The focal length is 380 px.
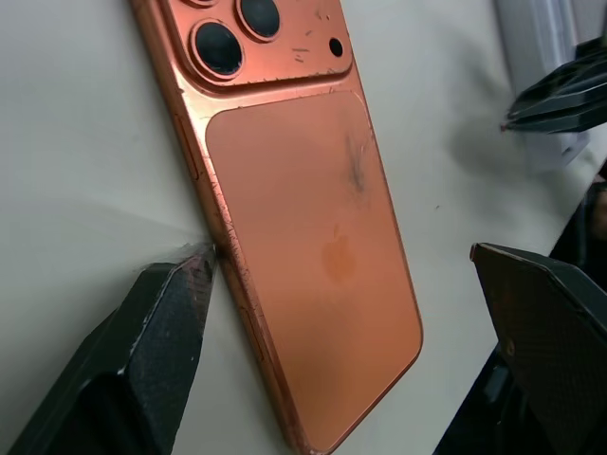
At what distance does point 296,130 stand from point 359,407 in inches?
3.51

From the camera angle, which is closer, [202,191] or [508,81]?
[202,191]

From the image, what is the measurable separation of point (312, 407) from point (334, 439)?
15 millimetres

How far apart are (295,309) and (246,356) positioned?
19 mm

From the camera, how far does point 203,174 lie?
9.1 centimetres

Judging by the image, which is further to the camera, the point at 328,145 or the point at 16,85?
the point at 328,145

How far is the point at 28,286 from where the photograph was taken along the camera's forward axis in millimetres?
78

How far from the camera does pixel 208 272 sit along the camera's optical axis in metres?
0.089

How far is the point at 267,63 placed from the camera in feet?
0.329

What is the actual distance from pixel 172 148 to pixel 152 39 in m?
0.025

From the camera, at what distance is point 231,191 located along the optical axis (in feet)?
0.306

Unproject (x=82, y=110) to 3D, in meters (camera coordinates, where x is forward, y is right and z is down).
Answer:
(0.084, -0.050, -0.027)

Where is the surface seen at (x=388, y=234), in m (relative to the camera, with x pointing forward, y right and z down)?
(0.134, 0.030, 0.002)

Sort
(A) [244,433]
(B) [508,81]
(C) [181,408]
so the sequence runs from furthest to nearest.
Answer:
(B) [508,81], (A) [244,433], (C) [181,408]

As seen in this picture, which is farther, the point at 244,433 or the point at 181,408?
the point at 244,433

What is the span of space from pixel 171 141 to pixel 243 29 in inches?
1.35

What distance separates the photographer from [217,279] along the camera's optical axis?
0.100m

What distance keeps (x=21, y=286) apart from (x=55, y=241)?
11 millimetres

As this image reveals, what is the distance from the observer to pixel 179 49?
0.277 ft

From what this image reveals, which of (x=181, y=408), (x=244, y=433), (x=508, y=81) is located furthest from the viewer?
(x=508, y=81)

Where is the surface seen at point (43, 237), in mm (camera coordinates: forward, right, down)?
(80, -56, 2)

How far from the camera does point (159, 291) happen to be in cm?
6.7

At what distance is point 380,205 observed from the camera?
0.131m
